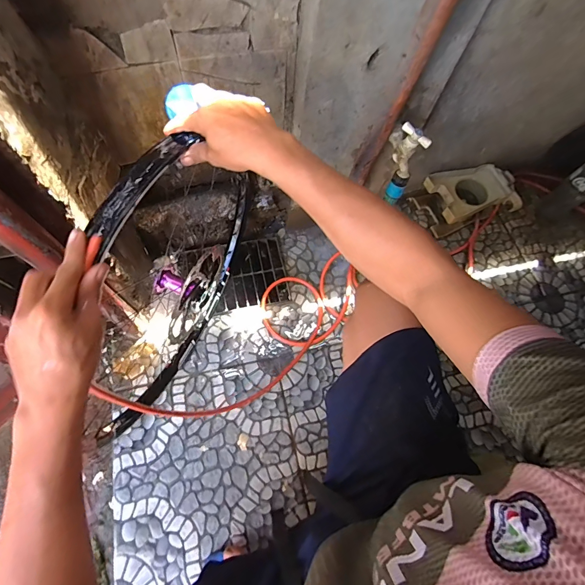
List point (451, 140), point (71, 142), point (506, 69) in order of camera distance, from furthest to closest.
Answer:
point (451, 140), point (506, 69), point (71, 142)

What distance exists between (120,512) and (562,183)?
5.003ft

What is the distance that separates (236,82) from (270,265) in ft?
1.637

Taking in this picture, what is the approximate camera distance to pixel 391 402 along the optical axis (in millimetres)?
570

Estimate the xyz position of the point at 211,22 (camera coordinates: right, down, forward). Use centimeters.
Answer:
(-13.2, -44.2, 52.4)

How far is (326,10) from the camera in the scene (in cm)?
47.4

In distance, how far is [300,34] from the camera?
577mm

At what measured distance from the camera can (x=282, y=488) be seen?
81.9 cm

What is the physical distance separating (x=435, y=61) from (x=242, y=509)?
0.971 metres

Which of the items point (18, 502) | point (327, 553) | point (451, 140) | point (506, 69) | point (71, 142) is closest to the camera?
point (18, 502)

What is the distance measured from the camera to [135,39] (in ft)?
1.681

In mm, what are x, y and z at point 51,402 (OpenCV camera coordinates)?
(-215, 96, 314)

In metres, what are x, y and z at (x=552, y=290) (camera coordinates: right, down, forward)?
(0.746, -0.015, 1.048)

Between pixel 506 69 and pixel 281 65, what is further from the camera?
pixel 506 69

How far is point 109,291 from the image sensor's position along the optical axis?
2.342 feet

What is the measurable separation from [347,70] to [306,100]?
0.287 ft

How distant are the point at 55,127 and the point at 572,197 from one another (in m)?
1.405

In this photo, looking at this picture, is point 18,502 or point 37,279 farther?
point 37,279

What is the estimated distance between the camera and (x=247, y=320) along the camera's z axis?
3.110 feet

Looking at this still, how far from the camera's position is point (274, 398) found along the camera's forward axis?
0.884 meters

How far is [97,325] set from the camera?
34.5cm

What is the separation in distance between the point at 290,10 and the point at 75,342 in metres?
0.592

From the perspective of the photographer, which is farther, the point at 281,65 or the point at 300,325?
the point at 300,325
